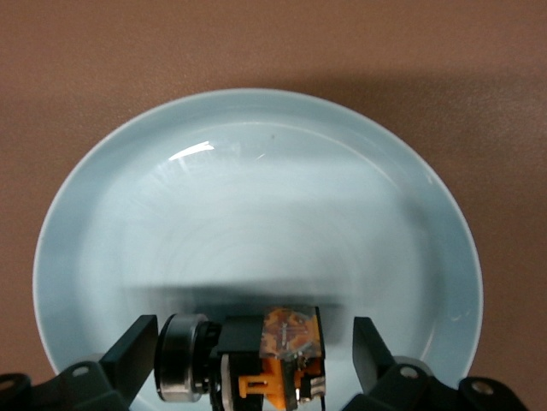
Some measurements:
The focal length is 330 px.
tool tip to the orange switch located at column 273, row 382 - 4.9cm
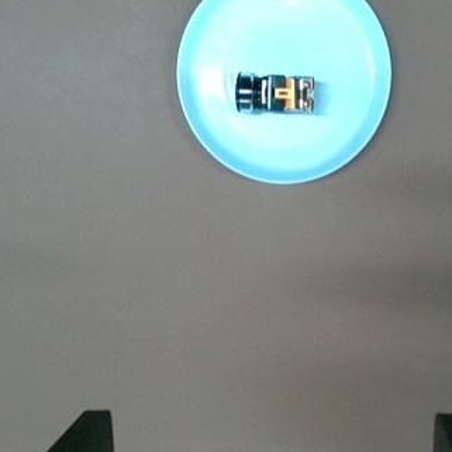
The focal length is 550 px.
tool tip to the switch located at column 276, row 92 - 34.3cm
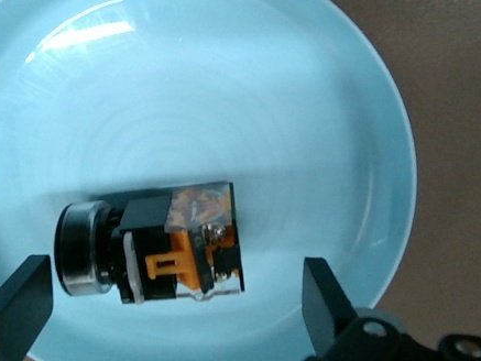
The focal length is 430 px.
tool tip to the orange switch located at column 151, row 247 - 3.1cm
